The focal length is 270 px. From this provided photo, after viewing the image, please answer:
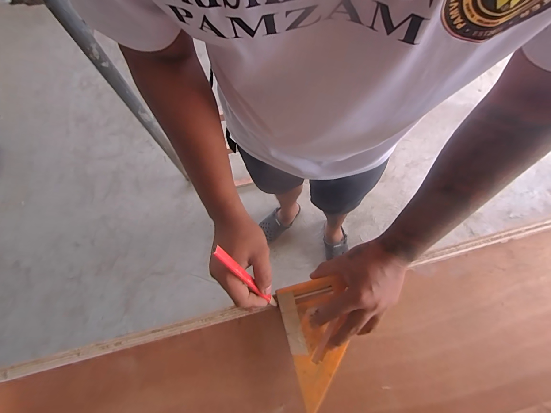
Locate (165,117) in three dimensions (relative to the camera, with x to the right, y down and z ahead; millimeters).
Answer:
(-149, -120, 367)

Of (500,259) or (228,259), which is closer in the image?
(228,259)

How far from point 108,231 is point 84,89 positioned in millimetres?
936

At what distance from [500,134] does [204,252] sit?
1212mm

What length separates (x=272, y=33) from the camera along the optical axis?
8.84 inches

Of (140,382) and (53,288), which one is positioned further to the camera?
(53,288)

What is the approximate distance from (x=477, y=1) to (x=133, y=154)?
5.137 ft

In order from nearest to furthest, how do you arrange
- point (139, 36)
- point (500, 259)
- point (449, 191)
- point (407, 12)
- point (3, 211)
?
point (407, 12) < point (139, 36) < point (449, 191) < point (500, 259) < point (3, 211)

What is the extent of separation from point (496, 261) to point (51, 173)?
5.996 ft

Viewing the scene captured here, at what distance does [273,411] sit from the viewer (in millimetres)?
406

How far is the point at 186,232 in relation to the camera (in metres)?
1.361

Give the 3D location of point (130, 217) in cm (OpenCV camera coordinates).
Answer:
(-74.0, 5.5, 137.8)

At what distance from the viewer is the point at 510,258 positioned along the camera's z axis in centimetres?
47.0

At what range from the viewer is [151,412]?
40.2cm

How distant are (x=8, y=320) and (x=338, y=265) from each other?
1.577 m

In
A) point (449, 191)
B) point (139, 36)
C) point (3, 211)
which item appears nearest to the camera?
point (139, 36)

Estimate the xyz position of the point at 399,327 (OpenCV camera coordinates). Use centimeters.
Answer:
(20.2, 19.7, 44.1)

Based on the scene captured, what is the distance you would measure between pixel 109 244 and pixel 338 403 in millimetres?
1298

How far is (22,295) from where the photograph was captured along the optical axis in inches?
49.16

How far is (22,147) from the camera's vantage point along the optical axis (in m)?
1.431

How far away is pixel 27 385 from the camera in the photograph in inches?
16.11

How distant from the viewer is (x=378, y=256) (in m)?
0.372

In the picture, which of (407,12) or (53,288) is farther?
(53,288)
